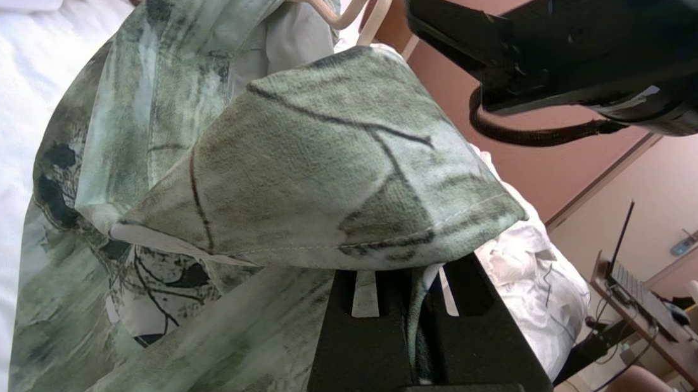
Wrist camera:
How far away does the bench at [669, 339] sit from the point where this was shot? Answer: 0.974 metres
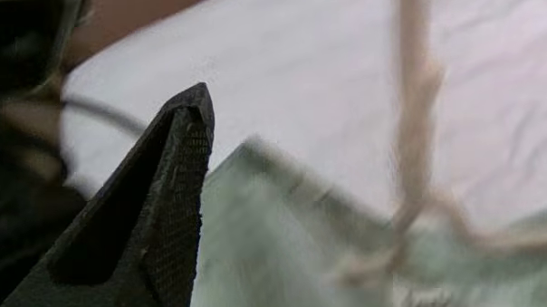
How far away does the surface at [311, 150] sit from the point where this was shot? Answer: 0.642 metres
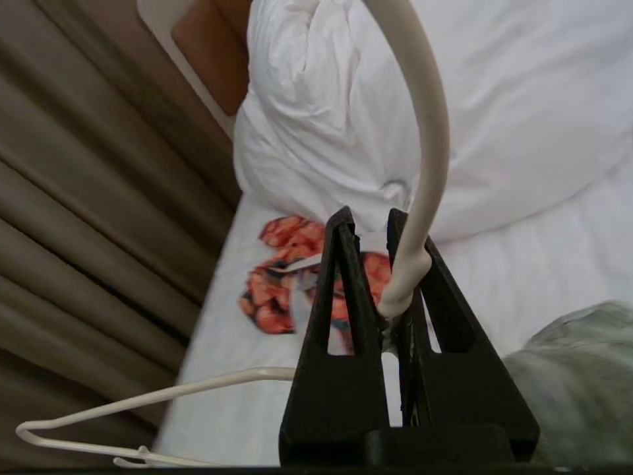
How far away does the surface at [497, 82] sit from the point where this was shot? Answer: 0.623 metres
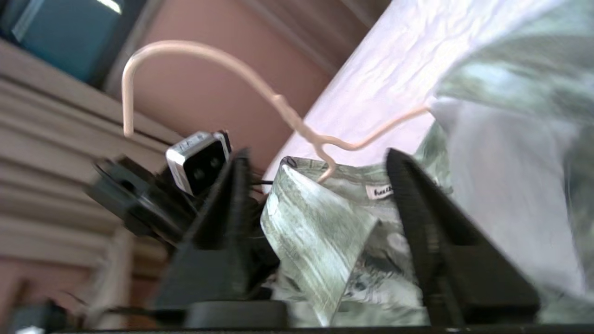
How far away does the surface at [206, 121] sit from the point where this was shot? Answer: 1.531 metres
